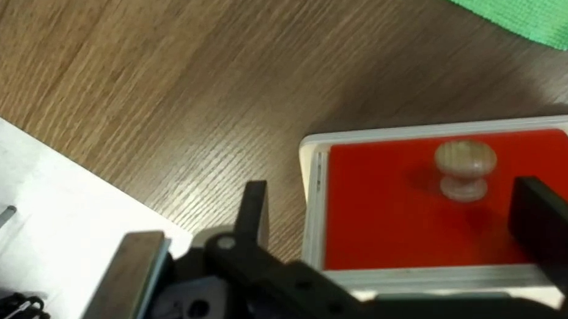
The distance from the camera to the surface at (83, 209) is 127.0 cm.
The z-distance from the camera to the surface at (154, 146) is 26.9 cm.
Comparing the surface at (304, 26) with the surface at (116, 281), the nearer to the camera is the surface at (116, 281).
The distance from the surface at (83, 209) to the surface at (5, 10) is 113.2 cm.
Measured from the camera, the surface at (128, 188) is 29.1 cm away.
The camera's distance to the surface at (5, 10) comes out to 23.4 cm.
